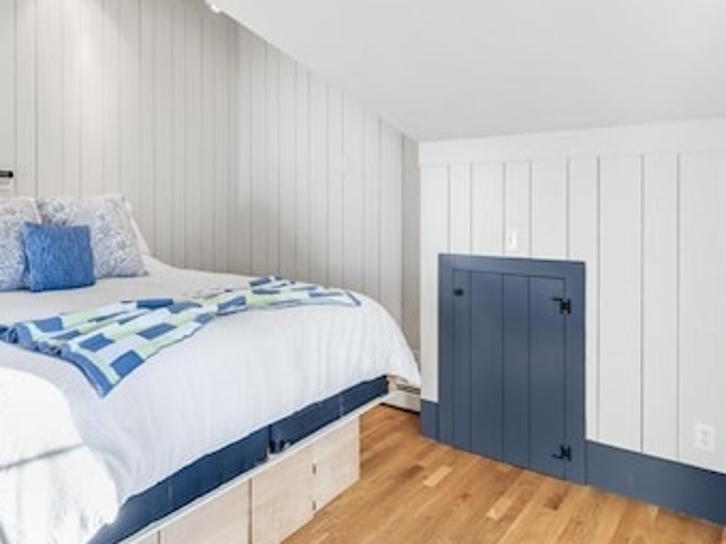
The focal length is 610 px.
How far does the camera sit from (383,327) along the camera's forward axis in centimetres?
263

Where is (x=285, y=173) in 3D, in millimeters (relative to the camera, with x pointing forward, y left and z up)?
(4298, 573, 709)

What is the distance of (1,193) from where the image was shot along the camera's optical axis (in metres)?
2.94

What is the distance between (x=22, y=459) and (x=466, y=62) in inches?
86.9

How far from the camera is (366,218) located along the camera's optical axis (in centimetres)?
399

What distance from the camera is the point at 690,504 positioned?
280 centimetres

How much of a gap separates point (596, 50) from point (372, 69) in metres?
0.91

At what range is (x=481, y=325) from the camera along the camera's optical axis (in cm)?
322

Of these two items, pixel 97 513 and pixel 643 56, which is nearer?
pixel 97 513

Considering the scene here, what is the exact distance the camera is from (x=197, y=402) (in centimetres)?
168

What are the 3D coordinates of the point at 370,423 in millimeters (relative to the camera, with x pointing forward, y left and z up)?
(3601, -10, -840)

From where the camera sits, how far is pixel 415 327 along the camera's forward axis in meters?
3.95

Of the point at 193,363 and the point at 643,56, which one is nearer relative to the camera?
the point at 193,363

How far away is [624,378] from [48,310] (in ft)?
7.85

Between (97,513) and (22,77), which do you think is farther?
(22,77)

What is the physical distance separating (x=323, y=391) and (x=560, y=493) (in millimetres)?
1262

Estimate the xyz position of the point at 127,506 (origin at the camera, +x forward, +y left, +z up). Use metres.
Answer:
(1.52, 0.60, -0.59)

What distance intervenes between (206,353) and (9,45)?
92.4 inches

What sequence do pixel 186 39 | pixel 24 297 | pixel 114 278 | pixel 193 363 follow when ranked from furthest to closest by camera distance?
pixel 186 39, pixel 114 278, pixel 24 297, pixel 193 363

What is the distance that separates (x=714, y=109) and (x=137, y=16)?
313 centimetres

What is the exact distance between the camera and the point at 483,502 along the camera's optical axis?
2.78 metres

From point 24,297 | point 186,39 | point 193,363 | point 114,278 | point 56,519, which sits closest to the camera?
point 56,519

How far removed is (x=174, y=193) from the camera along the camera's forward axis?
4006 millimetres
